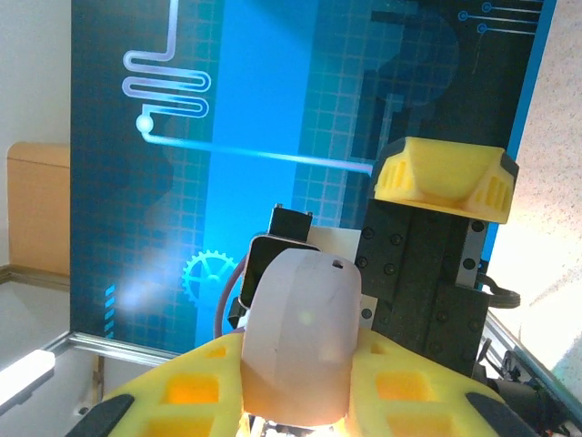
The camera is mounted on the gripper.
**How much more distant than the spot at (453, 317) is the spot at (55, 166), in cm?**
151.4

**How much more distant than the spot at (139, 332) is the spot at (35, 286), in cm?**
92.1

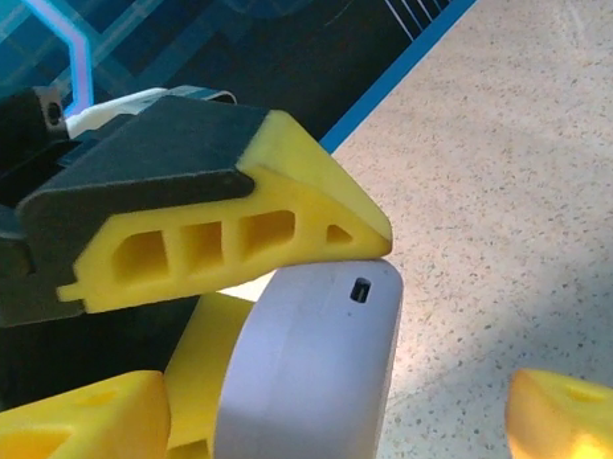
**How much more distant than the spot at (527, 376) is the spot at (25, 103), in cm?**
3.3

